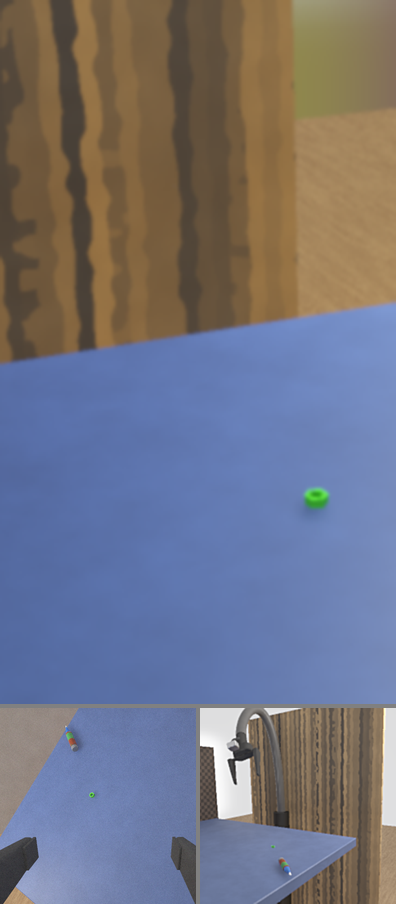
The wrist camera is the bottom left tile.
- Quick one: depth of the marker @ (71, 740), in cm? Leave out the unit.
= 46.9
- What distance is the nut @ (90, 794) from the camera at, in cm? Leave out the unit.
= 40.2
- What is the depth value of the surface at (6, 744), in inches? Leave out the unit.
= 29.7
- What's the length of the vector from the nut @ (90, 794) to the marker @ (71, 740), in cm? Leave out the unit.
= 15.6
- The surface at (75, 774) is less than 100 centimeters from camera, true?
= yes
